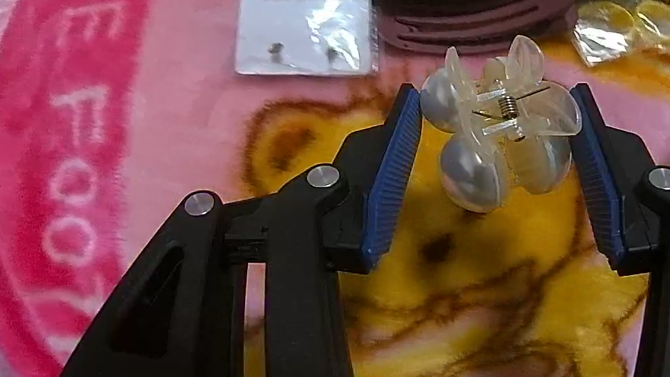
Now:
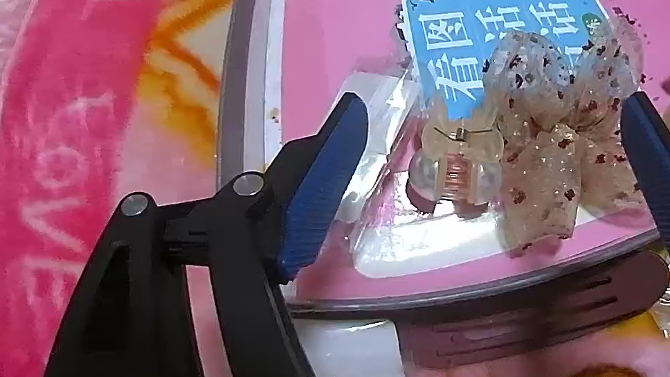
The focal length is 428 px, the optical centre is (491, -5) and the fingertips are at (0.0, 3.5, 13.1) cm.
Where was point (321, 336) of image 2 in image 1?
[311, 3]
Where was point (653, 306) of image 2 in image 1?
[572, 30]
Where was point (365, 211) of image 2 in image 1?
out of view
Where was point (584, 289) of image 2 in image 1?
[514, 2]
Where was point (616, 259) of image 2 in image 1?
out of view
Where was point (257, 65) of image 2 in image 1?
out of view
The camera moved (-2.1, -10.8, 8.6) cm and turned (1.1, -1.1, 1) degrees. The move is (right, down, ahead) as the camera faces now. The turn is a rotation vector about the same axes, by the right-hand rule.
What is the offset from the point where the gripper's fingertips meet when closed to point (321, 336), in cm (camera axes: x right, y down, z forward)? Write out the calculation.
Same point in image 1: (311, 3)
Lens distortion: too large to triangulate
Estimated depth ≈ 10.2 cm
Right of the camera ≈ -5.8 cm
Down from the camera ≈ 11.7 cm
From the fingertips = (right, down, depth) - fingertips = (-5.8, 11.7, 10.2) - (0.0, 3.5, 13.1) = (-5.8, 8.2, -2.9) cm
Between the fingers? no
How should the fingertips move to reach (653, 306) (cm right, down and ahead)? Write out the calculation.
Same point in image 1: (572, 30)
Lens distortion: too large to triangulate
Estimated depth ≈ 14.0 cm
Right of the camera ≈ 7.1 cm
Down from the camera ≈ 13.6 cm
From the fingertips = (right, down, depth) - fingertips = (7.1, 13.6, 14.0) - (0.0, 3.5, 13.1) = (7.1, 10.1, 0.9) cm
Between the fingers? no
